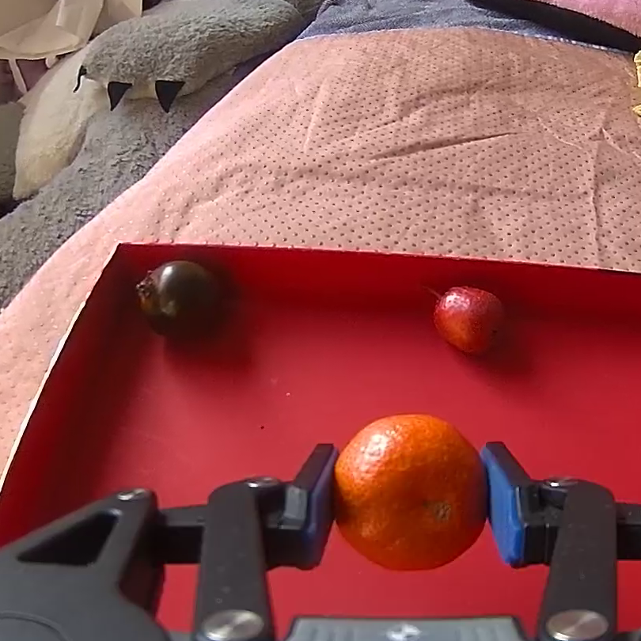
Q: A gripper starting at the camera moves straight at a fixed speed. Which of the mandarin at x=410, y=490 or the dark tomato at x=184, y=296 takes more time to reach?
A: the dark tomato
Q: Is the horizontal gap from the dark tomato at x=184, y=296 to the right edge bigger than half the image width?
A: yes
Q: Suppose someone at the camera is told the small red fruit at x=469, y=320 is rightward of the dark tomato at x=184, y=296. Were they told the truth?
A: yes
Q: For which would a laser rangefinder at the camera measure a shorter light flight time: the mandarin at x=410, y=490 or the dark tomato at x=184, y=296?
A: the mandarin
